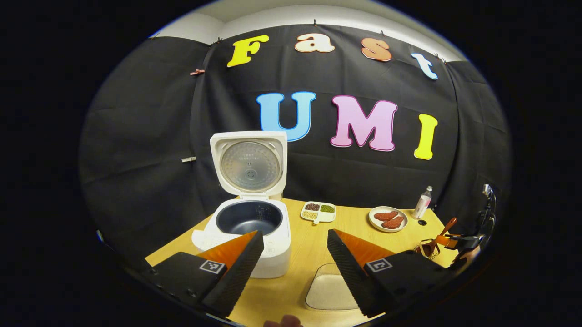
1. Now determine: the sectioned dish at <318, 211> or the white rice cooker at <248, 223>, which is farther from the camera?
the sectioned dish
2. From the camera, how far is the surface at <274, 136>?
39.3 cm
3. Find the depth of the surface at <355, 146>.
66.8 cm
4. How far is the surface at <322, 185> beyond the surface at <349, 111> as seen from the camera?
13.5 cm
